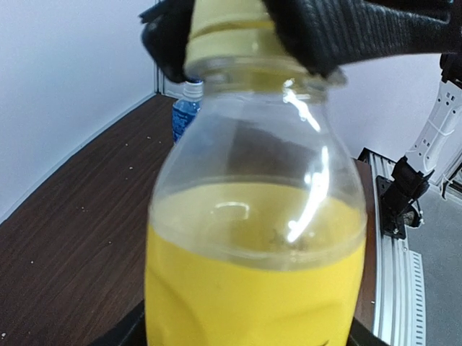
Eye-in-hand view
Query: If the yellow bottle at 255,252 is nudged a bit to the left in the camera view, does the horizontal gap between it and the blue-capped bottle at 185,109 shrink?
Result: yes
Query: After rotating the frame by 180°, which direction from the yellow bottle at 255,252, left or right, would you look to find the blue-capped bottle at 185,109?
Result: right
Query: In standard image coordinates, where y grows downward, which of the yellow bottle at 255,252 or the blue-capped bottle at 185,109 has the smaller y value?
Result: the blue-capped bottle
